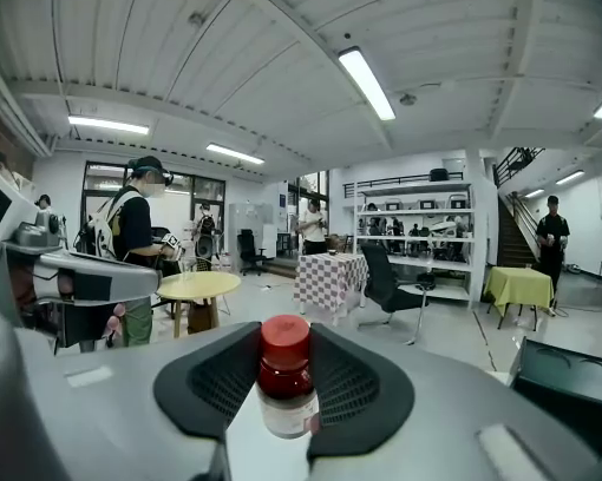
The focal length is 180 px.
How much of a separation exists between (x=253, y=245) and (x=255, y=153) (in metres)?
2.372

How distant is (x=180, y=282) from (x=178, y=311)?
0.203 metres

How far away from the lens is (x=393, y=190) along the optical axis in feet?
9.415

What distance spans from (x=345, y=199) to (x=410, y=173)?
117.02 inches

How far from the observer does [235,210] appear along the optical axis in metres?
4.544

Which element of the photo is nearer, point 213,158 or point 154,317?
point 154,317

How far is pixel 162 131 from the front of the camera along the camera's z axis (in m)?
2.407

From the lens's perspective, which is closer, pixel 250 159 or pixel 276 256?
pixel 250 159

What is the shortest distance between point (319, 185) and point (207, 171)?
4173 millimetres

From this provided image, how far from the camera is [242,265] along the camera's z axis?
462.5cm

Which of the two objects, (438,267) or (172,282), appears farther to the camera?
(438,267)

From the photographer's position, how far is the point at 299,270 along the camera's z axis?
2245 mm

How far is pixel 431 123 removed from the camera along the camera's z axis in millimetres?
2291

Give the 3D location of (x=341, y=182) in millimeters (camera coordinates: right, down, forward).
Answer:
(1661, -2357, 6991)

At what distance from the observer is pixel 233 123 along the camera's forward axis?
2.560 meters

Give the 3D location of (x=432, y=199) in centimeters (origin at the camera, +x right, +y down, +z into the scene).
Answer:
(209.5, -64.0, 248.3)

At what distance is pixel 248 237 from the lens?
183.63 inches
